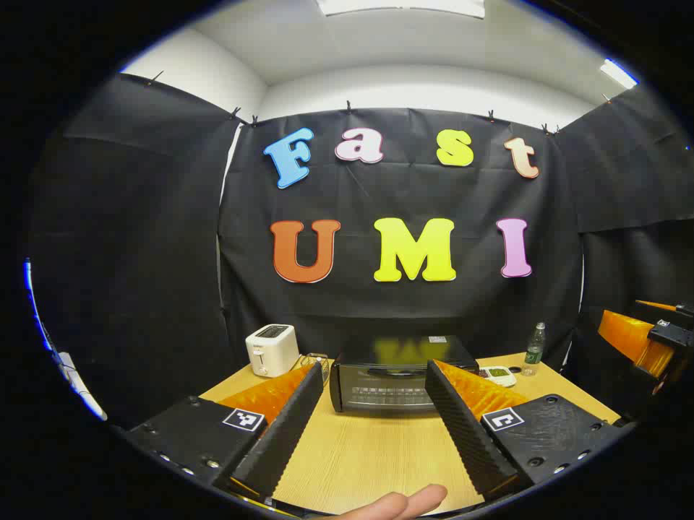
The white toaster at (272, 349) has a depth from the camera of 60cm.
Seen from the camera, of the surface at (327, 401) and the black electric oven at (395, 380) the further one is the surface at (327, 401).
The estimated distance from the black electric oven at (395, 380) to the surface at (446, 231) is 67cm.
Relative to the surface at (416, 434), the surface at (545, 318) is further back by 35cm.
From the lens, the surface at (217, 344) is about 89cm away.
The photo places the surface at (446, 231) at a depth of 85cm.
The range from the camera to the surface at (396, 334) is 83cm.
The camera's distance to the surface at (471, 220) comes out to 84cm.
